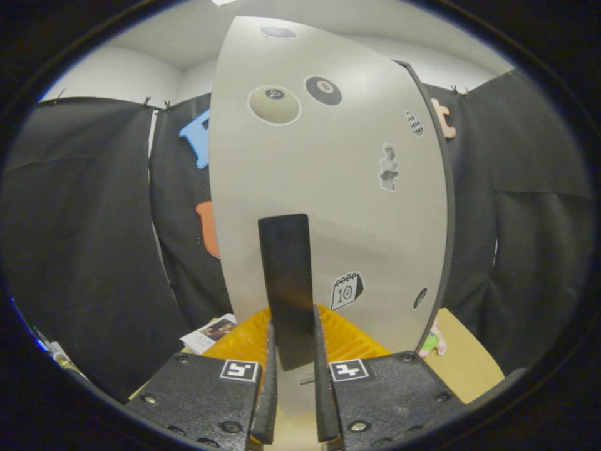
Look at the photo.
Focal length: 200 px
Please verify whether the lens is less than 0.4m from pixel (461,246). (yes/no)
No.

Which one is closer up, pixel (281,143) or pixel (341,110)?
Pixel (281,143).

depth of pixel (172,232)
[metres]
0.876m.

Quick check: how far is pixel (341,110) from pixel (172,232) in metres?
0.985m.

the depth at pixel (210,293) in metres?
0.880m.

